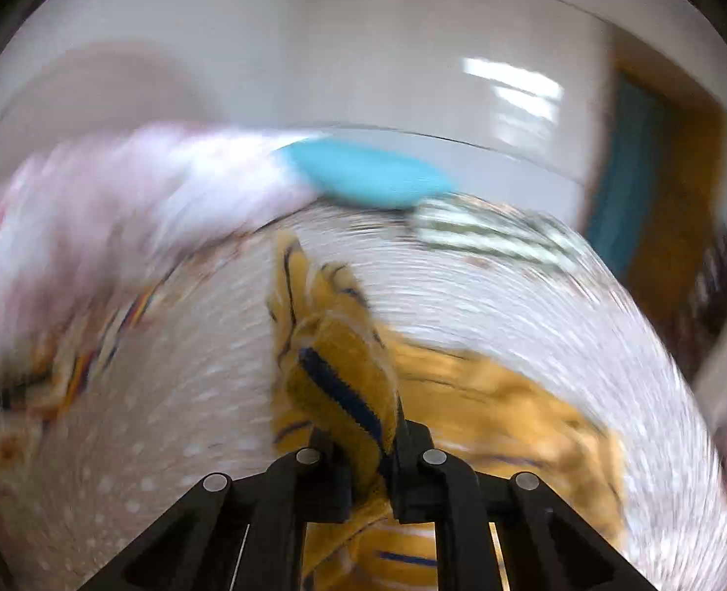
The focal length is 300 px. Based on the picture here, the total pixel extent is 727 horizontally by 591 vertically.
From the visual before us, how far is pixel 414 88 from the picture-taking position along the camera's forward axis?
1.573m

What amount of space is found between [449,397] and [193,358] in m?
0.261

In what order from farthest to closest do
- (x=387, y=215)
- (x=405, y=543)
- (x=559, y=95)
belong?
(x=559, y=95) → (x=387, y=215) → (x=405, y=543)

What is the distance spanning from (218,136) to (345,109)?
62.89 inches

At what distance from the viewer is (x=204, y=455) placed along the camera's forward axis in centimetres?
19.4

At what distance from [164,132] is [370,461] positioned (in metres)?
0.600

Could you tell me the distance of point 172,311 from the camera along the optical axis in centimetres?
34.6

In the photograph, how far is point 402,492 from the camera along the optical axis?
0.067 meters

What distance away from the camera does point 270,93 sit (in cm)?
163.9

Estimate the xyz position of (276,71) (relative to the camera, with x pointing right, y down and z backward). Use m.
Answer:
(-0.591, -1.537, -1.575)

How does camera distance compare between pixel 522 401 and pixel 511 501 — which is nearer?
pixel 511 501

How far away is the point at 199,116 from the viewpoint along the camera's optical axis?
1208 mm

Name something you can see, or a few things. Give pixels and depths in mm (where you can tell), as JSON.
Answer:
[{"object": "mustard-yellow striped garment", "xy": [343, 373]}, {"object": "beige dotted bedspread", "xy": [127, 422], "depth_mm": 197}]

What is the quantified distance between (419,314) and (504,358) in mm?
127

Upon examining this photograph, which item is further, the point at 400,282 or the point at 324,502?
the point at 400,282

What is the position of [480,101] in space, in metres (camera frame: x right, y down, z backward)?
(0.722, -1.231, -1.503)

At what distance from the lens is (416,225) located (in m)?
0.621

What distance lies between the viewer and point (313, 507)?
0.208 feet
